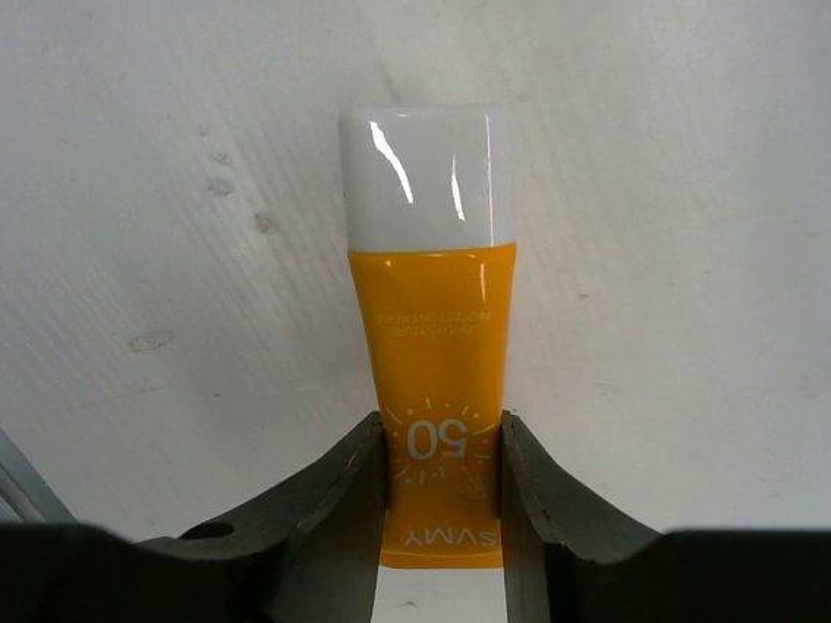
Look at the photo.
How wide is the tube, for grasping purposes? 2.9 centimetres
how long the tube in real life 10.1 centimetres
